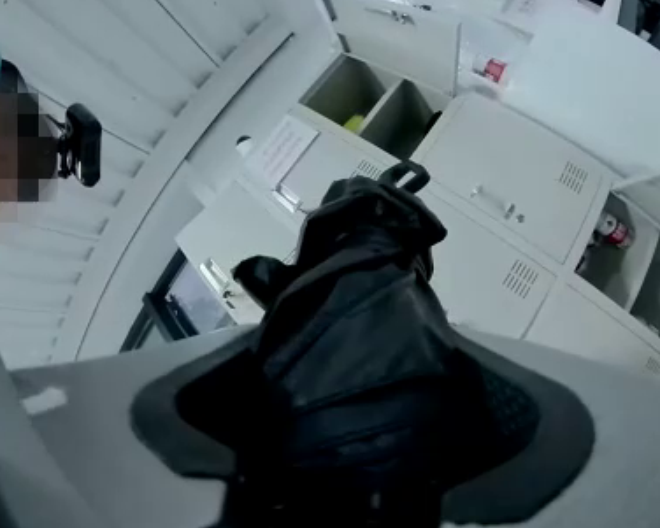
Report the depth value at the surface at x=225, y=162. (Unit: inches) 52.6
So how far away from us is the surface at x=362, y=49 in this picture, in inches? 24.1
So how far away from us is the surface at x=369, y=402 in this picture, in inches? 3.2
